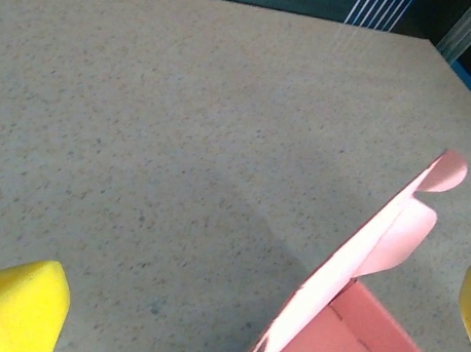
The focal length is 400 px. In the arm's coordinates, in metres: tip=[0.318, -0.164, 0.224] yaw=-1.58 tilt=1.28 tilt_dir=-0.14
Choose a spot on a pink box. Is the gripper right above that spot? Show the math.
Pink box: at (331, 335)
Where the gripper would land: below the image
Error right in the image ≈ 0.156 m
Error up in the image ≈ 0.073 m
Image right, in the arm's axes = (cos(yaw), sin(yaw)) = (cos(-1.58), sin(-1.58)) = (-0.009, -1.000)
Image up, in the arm's axes = (-sin(yaw), cos(yaw)) = (1.000, -0.009)
Move = error right × image right + error up × image up = 0.156 × (-0.009, -1.000) + 0.073 × (1.000, -0.009) = (0.072, -0.157) m
New position = tip + move = (0.318, -0.164) + (0.072, -0.157) = (0.390, -0.321) m
Length of the move = √(0.072² + (-0.157)²) = 0.173 m
Lined up (within 0.02 m)? 0.173 ≥ 0.02, so no
